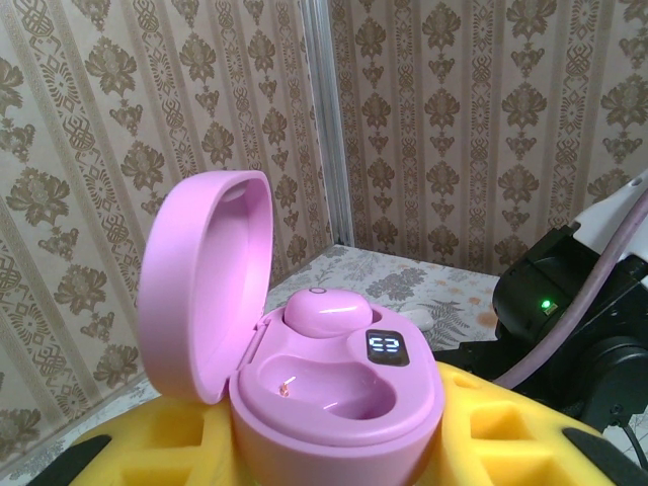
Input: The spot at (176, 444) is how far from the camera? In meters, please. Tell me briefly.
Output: Close to 0.068 meters.
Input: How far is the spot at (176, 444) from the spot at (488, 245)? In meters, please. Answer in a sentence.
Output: I'd say 0.792 meters.
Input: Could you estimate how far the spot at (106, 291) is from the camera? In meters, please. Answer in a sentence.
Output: It's 0.571 meters away.
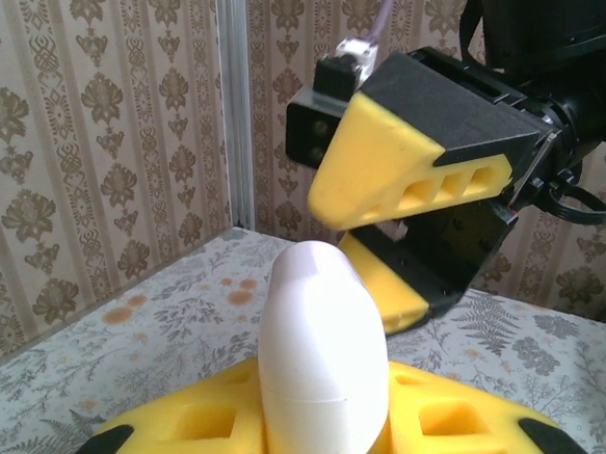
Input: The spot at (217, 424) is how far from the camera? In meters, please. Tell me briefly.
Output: Close to 0.068 meters.
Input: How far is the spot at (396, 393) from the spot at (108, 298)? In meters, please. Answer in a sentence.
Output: I'd say 0.692 meters.
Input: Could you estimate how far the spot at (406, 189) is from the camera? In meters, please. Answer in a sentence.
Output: It's 0.124 meters away.
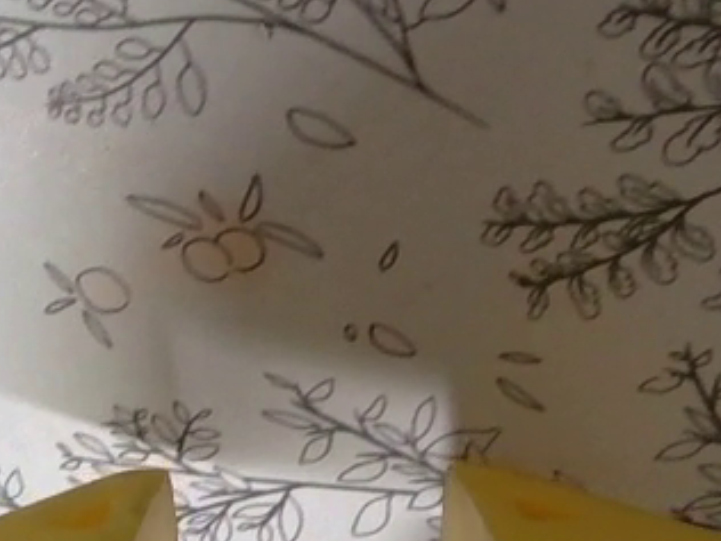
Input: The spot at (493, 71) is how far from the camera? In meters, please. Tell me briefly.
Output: Close to 0.077 meters.
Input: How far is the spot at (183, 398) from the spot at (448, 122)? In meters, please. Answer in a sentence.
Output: I'd say 0.044 meters.
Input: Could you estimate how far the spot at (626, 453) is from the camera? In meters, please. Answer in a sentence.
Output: It's 0.095 meters away.
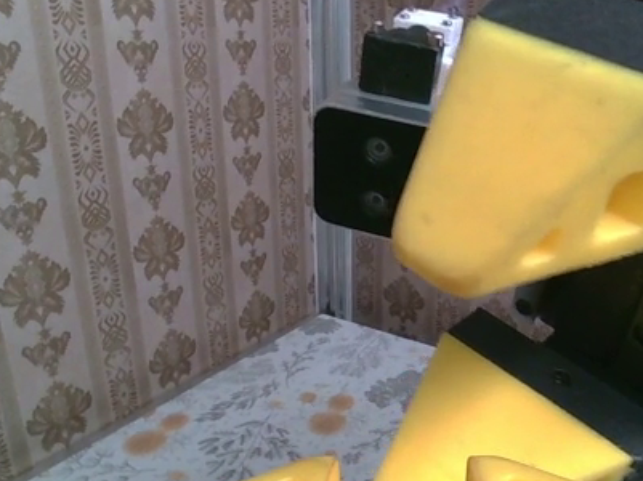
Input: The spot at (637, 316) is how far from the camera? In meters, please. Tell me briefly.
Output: Close to 0.148 meters.
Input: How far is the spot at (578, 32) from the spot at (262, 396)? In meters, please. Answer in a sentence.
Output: I'd say 0.664 meters.
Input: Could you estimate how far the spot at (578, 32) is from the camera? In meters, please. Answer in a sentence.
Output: It's 0.084 meters away.
